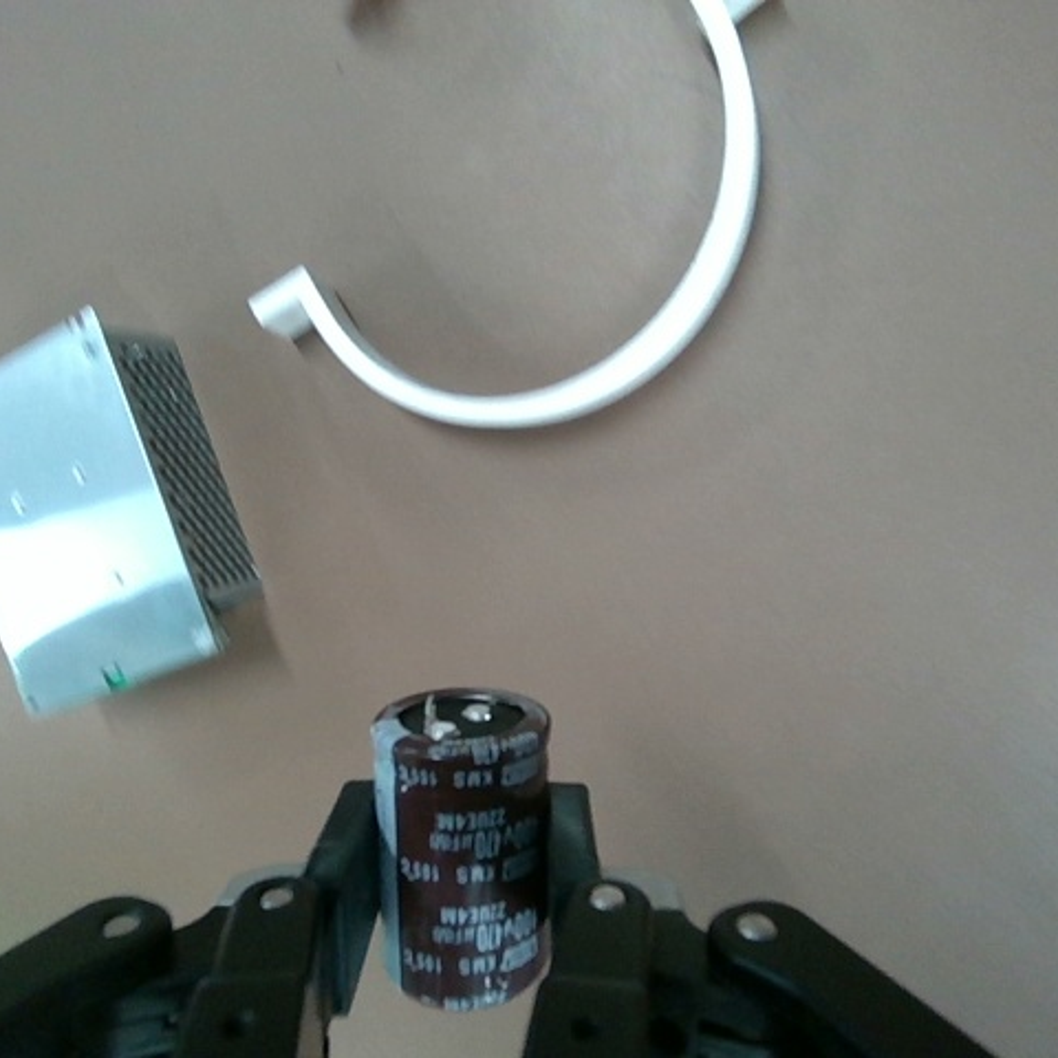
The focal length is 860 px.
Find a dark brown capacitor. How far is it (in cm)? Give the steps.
Location: (459, 838)
Edge pixels: (460, 688), (460, 1010)
Size in pixels = 1010 - 688 = 322 px
Physical size ~ 5.2 cm
Depth = focal length * physical size / size in pixels = 860 * 5.2 / 322 = 13.9 cm
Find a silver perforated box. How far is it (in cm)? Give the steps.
Location: (87, 512)
Edge pixels: (33, 339), (154, 678)
Size in pixels = sqrt((154 - 33)**2 + (678 - 339)**2) = 360 px
Physical size ~ 13.3 cm
Depth = focal length * physical size / size in pixels = 860 * 13.3 / 360 = 31.8 cm
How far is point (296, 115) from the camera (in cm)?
31.2
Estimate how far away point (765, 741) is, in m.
0.286
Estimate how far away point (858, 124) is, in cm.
25.7
